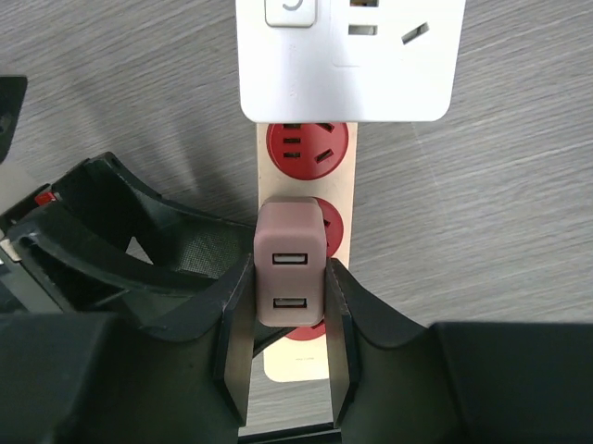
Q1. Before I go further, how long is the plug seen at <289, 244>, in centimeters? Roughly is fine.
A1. I'd put the plug seen at <289, 244> at 5 cm.

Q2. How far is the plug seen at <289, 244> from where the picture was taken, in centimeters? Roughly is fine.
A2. It's 12 cm away.

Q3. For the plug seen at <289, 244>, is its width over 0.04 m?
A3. no

